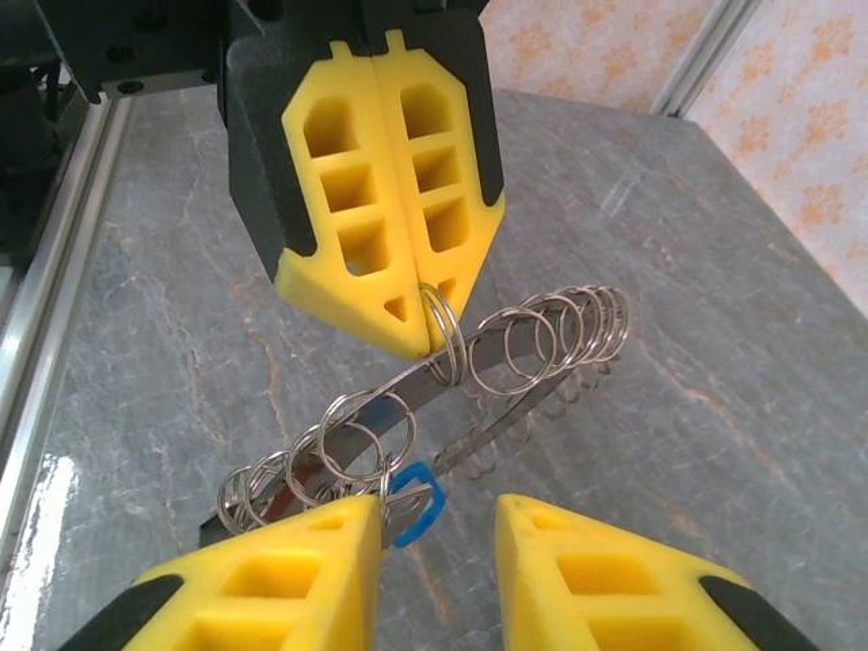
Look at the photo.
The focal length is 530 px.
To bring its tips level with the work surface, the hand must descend 19.4 centimetres.
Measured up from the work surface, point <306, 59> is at 23.7 centimetres.
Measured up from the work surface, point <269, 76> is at 23.4 centimetres.
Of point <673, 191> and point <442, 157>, point <442, 157> is higher.
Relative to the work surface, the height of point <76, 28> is 23.0 centimetres.
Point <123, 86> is 21.4 centimetres above the work surface.
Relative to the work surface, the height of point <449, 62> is 23.8 centimetres.
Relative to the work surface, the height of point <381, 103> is 23.1 centimetres.
